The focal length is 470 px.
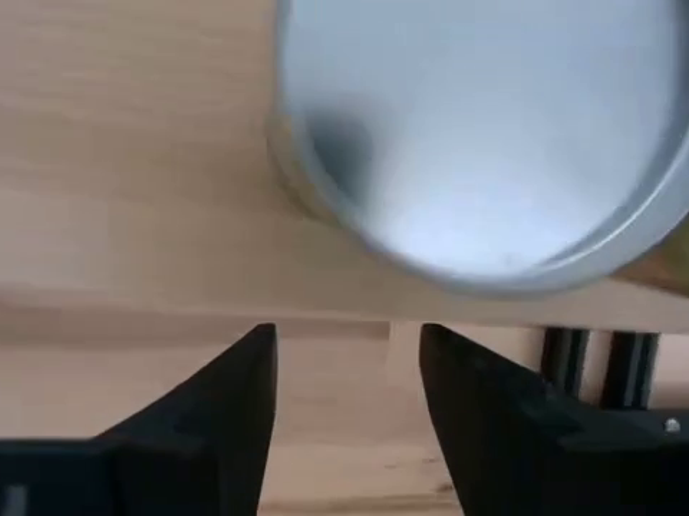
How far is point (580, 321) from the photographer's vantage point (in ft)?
0.61

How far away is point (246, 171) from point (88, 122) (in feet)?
0.17

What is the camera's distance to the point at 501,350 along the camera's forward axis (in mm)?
348

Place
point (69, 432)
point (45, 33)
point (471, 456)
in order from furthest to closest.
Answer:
point (69, 432) > point (45, 33) > point (471, 456)

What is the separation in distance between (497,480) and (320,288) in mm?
99

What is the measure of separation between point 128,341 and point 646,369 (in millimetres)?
363

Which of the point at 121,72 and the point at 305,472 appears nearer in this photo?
the point at 121,72

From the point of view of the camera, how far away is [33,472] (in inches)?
1.34

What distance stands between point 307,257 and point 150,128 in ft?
0.22

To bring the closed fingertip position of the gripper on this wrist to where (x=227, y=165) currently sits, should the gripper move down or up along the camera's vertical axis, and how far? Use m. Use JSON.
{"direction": "up", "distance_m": 0.050}

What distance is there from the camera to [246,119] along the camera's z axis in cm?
15.3

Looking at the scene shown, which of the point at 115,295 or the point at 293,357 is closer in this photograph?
the point at 115,295

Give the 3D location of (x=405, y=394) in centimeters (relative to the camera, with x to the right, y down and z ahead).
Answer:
(4.3, 9.8, 33.8)

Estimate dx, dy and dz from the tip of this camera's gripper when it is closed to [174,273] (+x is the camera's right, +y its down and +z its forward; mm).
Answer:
(-61, -14, 46)

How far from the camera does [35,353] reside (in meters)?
0.29

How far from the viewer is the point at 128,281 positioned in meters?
0.15

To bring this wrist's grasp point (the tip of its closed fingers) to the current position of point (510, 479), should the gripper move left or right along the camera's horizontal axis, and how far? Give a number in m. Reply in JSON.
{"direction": "right", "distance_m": 0.022}

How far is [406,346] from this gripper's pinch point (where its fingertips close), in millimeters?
232

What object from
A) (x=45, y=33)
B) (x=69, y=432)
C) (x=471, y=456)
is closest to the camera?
(x=471, y=456)

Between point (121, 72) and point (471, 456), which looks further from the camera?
point (121, 72)

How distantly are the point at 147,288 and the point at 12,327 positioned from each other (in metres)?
0.20

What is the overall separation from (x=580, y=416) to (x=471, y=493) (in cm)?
2.9

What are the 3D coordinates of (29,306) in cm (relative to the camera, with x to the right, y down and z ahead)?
(-20.2, 3.1, 28.5)

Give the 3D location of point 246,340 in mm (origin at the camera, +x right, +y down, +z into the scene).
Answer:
(-20, 17, 93)

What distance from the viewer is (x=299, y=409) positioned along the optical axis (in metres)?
0.33

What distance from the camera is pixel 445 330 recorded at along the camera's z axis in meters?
0.10

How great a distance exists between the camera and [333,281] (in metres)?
0.17
